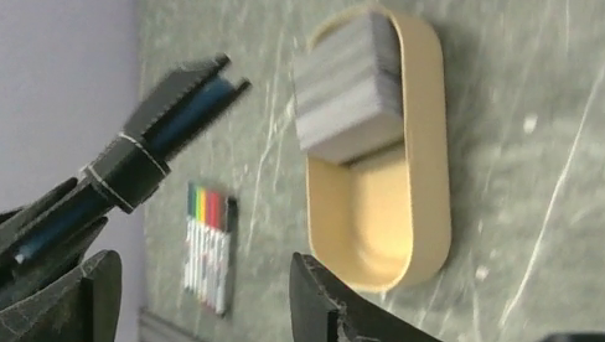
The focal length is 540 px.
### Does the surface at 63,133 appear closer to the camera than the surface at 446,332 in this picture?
No

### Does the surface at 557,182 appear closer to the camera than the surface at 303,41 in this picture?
Yes

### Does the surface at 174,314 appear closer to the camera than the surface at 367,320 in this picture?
No

